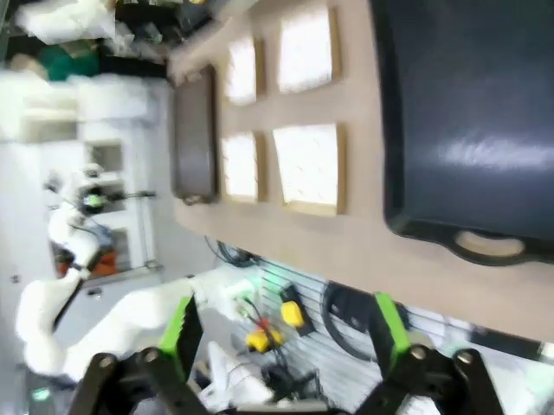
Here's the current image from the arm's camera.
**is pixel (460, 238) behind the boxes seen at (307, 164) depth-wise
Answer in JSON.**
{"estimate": false}

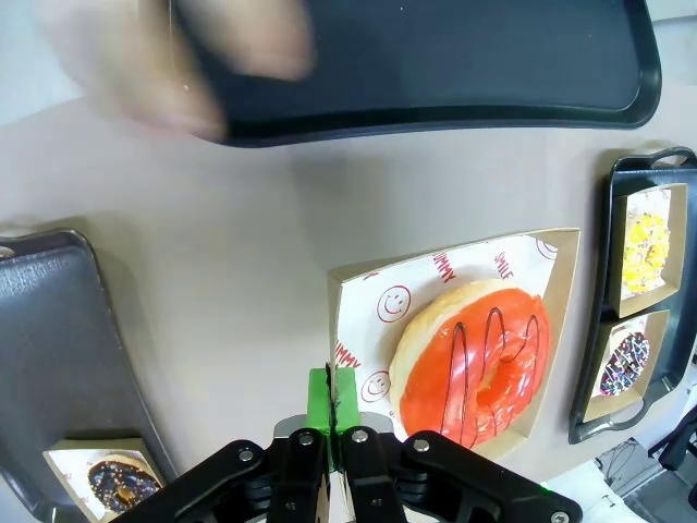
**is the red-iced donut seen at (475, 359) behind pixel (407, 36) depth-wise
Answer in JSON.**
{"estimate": false}

